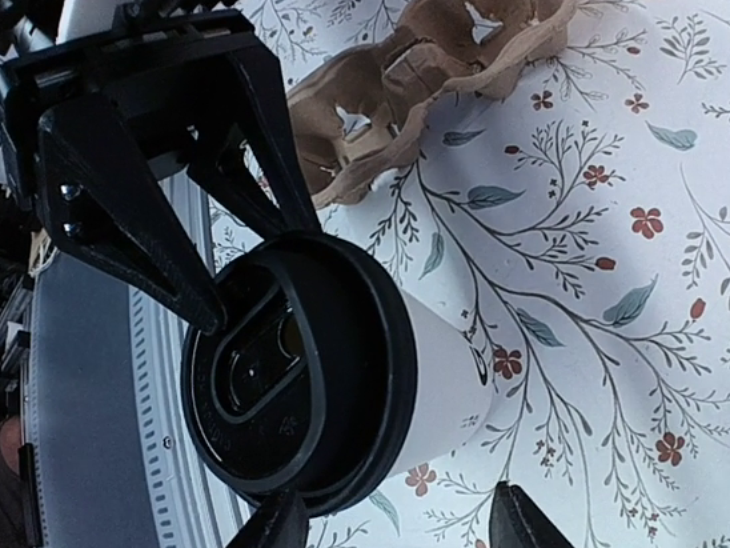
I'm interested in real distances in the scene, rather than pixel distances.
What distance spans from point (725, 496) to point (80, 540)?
599 mm

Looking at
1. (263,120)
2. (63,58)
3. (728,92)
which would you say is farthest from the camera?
(728,92)

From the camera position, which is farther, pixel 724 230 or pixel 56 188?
pixel 724 230

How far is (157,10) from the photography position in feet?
0.37

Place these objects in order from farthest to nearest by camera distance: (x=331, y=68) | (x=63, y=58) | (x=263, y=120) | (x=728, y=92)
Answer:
(x=331, y=68) > (x=728, y=92) > (x=263, y=120) > (x=63, y=58)

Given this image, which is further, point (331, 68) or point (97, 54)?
point (331, 68)

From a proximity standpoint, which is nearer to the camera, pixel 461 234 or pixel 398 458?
pixel 398 458

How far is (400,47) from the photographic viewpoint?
0.25 m

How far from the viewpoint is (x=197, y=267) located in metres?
0.12

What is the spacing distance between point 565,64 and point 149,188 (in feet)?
0.76

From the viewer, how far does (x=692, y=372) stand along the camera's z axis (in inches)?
6.19

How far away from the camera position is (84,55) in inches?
4.46

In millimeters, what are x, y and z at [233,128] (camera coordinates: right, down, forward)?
(-51, -56, 164)

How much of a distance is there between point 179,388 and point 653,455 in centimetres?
33.3

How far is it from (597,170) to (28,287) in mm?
866

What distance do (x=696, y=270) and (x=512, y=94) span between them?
0.14 meters

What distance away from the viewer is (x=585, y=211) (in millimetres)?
204

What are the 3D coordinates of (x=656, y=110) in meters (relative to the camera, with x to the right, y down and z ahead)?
(0.151, -0.086, 0.193)

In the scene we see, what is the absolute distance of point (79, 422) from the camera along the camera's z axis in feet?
1.46

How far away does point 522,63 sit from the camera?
0.757 ft

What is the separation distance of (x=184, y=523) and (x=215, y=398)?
25.2 cm

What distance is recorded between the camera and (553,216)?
0.21m

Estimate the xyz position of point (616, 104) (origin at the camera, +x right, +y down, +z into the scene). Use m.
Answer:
(0.134, -0.091, 0.206)
